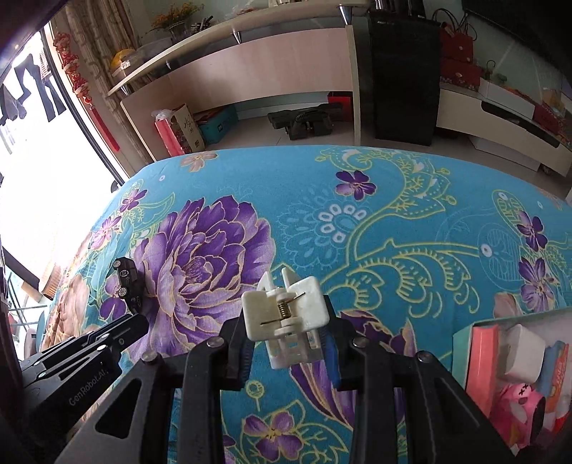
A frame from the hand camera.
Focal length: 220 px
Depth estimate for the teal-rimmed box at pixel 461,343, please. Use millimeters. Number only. 105
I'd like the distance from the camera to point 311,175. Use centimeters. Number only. 24.5
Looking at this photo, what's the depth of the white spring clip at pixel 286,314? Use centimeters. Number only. 9.3
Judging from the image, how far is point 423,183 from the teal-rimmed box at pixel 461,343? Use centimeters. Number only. 17.2
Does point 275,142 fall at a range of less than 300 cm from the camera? Yep.
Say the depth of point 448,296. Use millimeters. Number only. 141
